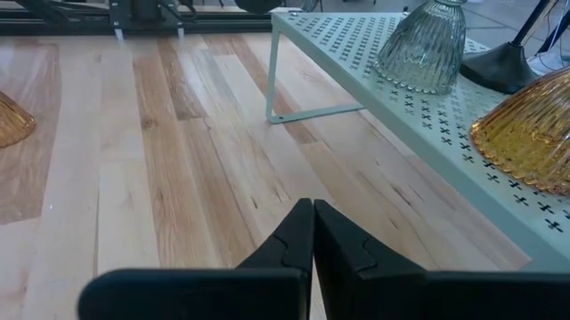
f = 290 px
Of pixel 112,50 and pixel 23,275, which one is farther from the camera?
pixel 112,50

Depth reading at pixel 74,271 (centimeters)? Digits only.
21.5

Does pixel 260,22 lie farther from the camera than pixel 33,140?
Yes.

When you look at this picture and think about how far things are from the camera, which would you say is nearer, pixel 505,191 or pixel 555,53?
pixel 505,191

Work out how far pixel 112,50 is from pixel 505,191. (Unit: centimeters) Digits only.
55.2

